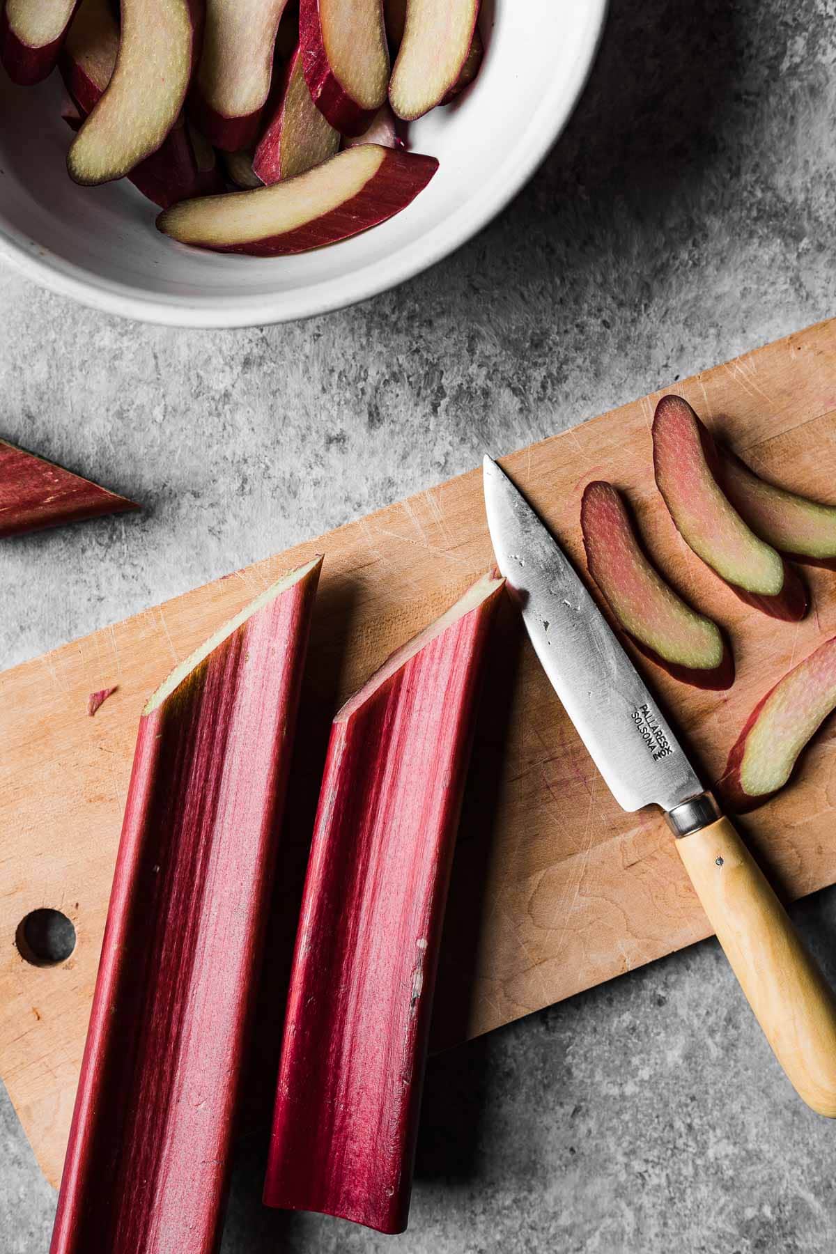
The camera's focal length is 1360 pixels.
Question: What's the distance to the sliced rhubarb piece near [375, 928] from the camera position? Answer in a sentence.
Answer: The distance from the camera to the sliced rhubarb piece near [375, 928] is 0.366 metres.

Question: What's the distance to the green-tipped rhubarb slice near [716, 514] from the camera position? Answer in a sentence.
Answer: The distance from the camera to the green-tipped rhubarb slice near [716, 514] is 0.370 metres.

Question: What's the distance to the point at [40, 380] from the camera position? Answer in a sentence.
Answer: The distance from the camera to the point at [40, 380] is 0.404 metres.

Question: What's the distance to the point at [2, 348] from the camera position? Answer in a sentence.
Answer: The distance from the camera to the point at [2, 348] is 0.404 metres.

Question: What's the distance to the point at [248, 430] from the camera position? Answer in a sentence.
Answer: The distance from the camera to the point at [248, 430] is 0.401 metres.

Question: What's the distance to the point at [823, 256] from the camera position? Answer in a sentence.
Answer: The distance from the camera to the point at [823, 256] is 0.391 metres.

